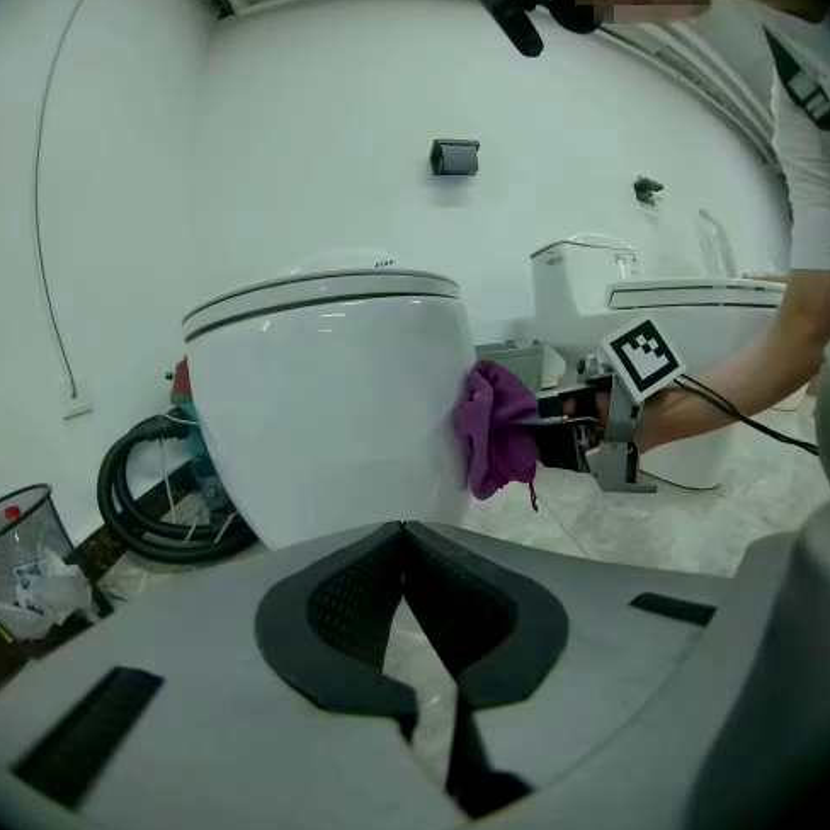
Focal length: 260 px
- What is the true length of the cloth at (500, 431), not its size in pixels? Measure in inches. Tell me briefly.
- That's around 5.4 in.
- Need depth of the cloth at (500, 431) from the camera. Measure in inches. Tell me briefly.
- That's 10.1 in.
